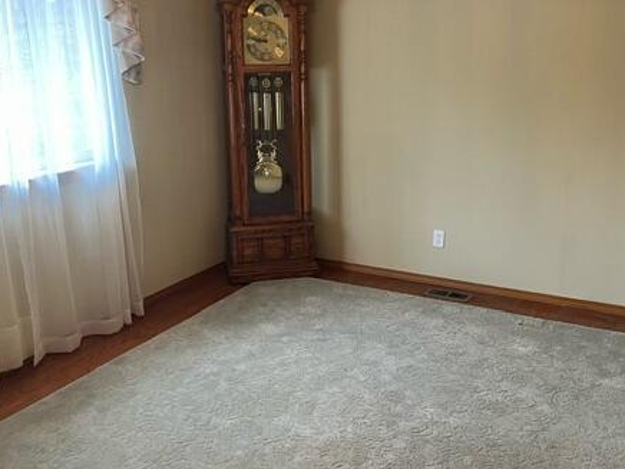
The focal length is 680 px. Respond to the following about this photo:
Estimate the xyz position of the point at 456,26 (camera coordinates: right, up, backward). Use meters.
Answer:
(0.84, 1.21, -3.88)

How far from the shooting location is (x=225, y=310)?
392 centimetres

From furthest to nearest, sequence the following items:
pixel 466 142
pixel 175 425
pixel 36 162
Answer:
pixel 466 142
pixel 36 162
pixel 175 425

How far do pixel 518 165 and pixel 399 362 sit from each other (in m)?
1.43

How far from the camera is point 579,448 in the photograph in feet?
8.31

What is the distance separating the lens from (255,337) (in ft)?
11.6

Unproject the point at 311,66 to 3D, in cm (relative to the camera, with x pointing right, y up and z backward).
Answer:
(0, 110, -440)

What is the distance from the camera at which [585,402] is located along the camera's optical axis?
284 cm

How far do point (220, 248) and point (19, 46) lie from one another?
2004 millimetres

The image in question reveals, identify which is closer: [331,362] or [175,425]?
[175,425]

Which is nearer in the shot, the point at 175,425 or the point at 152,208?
the point at 175,425

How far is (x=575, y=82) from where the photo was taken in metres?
3.62

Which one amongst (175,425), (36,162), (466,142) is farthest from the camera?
(466,142)

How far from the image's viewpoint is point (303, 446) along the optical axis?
2.58 m

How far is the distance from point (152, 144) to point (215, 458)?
2051 mm

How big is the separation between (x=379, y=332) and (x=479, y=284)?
956 mm

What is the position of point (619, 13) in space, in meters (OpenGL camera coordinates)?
(1.60, 1.15, -3.42)

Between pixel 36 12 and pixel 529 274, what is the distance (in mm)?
2996

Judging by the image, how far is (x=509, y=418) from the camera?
108 inches

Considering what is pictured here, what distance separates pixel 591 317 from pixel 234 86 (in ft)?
8.05

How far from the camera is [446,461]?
2477 mm

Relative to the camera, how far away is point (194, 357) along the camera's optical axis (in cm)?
333
